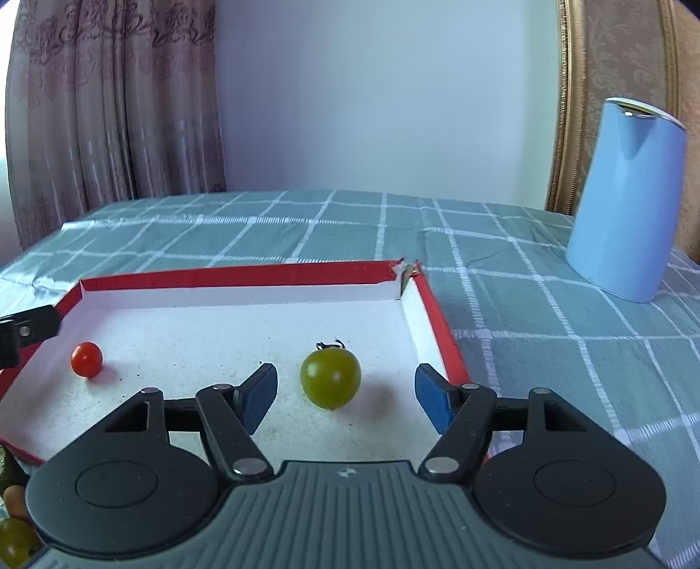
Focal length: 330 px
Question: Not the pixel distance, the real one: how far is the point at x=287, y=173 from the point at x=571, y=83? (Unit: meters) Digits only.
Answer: 1.022

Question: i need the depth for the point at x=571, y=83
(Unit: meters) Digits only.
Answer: 0.571

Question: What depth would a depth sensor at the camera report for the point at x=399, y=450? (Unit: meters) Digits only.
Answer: 0.160

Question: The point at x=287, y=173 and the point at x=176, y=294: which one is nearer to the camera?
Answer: point at x=176, y=294

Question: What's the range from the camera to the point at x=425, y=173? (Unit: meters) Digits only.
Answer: 0.993

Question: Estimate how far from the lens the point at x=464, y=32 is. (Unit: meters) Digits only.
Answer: 0.700

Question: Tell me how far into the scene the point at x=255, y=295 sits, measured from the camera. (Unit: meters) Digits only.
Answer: 0.269

